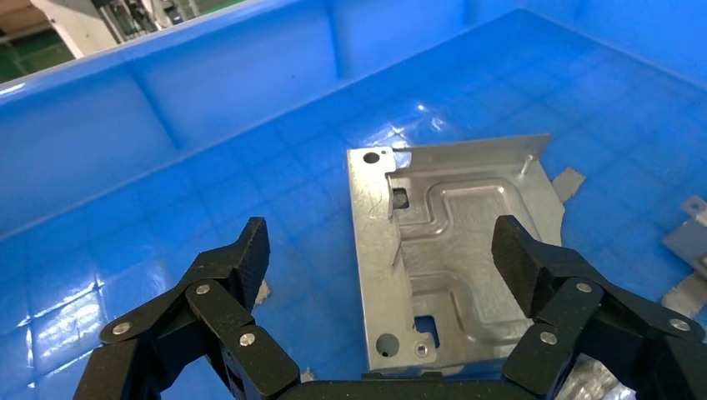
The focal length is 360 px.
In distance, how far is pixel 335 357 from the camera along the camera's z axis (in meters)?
0.209
